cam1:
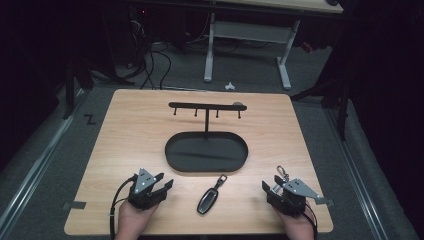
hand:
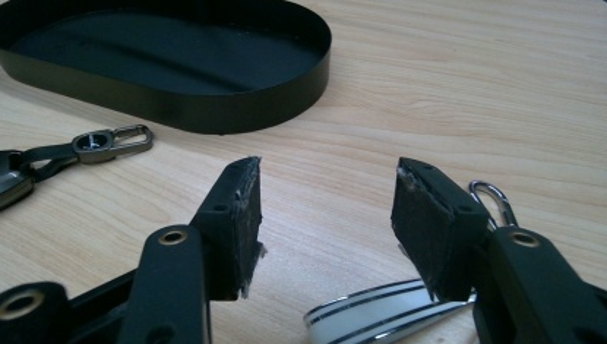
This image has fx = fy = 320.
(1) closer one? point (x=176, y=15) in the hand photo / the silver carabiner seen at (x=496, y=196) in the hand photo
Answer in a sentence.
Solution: The silver carabiner seen at (x=496, y=196) in the hand photo sits closer.
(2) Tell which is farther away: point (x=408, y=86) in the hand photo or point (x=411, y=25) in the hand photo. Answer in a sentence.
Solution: Point (x=411, y=25) in the hand photo sits farther back.
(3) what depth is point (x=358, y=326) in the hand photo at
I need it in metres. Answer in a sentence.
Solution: That's 0.11 m.
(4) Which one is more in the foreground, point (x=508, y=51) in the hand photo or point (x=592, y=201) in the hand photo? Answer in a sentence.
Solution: Point (x=592, y=201) in the hand photo is closer.
